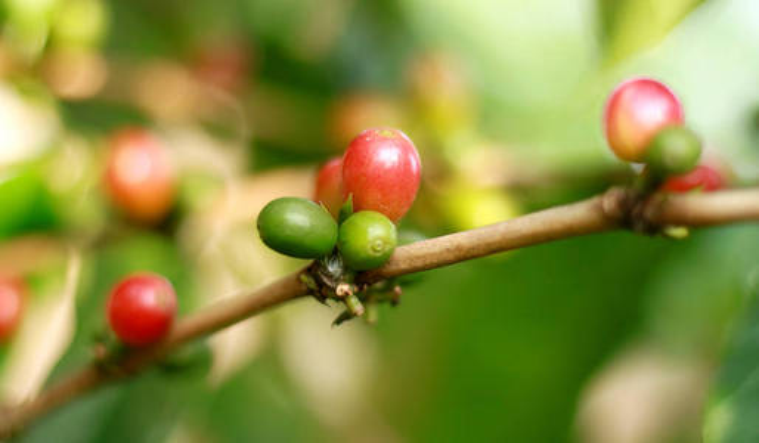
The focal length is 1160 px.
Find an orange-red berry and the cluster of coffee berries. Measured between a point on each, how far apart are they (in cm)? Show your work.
Orange-red berry: at (142, 309), depth ~ 19.8 cm
Cluster of coffee berries: at (349, 220), depth ~ 17.9 cm
Offset across the image ~ 3.9 cm
Depth offset = 19.8 - 17.9 = 1.9 cm
Distance = sqrt(offset across the image**2 + depth offset**2) = sqrt(3.9**2 + 1.9**2) = 4.3 cm
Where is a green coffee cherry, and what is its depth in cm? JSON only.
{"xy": [297, 228], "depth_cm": 17.3}
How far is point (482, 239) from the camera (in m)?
0.168
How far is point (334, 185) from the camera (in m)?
0.190
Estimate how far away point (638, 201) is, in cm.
17.5
